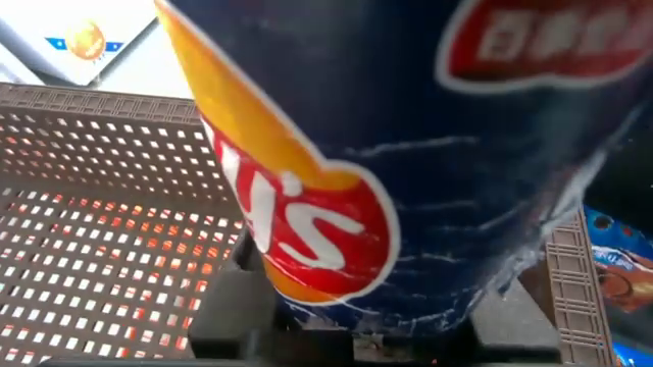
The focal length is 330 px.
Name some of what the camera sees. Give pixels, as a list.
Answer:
- can [429, 153]

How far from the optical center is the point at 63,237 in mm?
225

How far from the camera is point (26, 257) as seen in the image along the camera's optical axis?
0.720 ft

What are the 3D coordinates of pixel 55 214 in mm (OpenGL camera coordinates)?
(-190, -19, -231)

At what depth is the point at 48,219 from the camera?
0.754 feet

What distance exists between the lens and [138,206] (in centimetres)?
22.9

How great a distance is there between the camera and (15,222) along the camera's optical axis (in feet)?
0.753

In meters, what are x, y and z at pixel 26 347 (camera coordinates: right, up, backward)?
(-0.176, -0.094, -0.194)

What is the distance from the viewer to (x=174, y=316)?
19.6 centimetres

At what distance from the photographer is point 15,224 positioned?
0.229 metres

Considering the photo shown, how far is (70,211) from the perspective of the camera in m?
0.232
